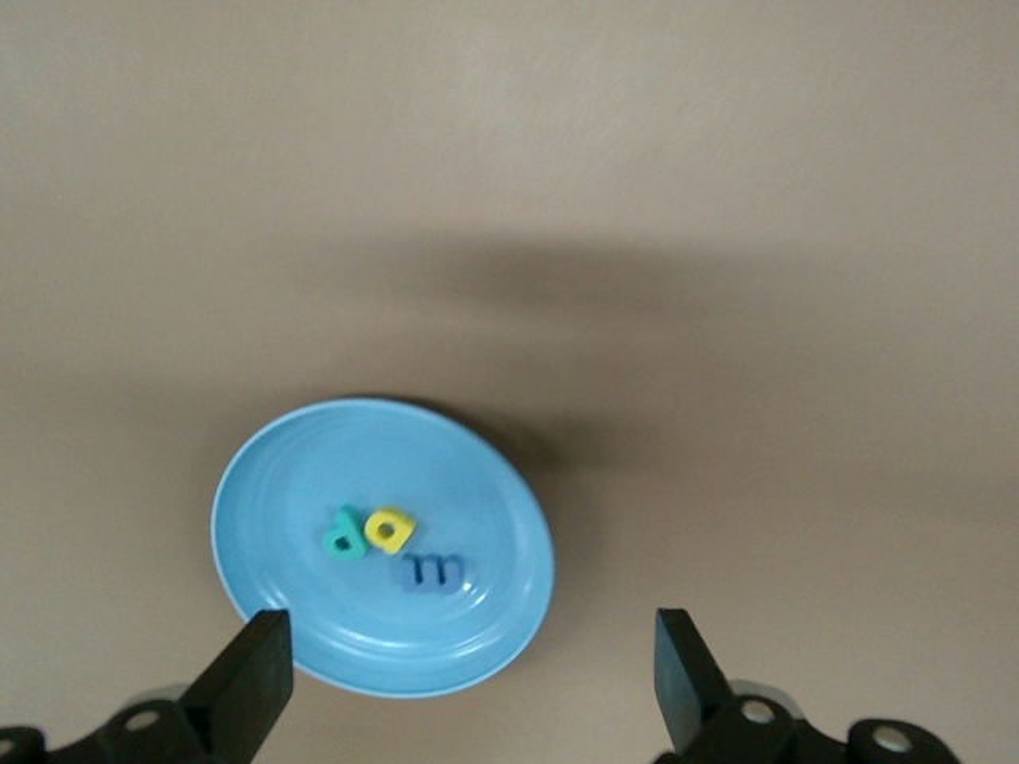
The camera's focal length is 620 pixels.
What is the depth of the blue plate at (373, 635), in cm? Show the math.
Physical span ≈ 19.7 cm
Edges: (258, 432), (510, 661)
Apparent span = √((510 - 258)² + (661 - 432)²) = 341 px
Distance = focal length × physical span / apparent span = 620 × 19.7 / 341 = 35.8 cm
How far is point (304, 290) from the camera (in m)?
0.325
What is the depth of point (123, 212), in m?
0.320
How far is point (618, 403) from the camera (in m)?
0.330
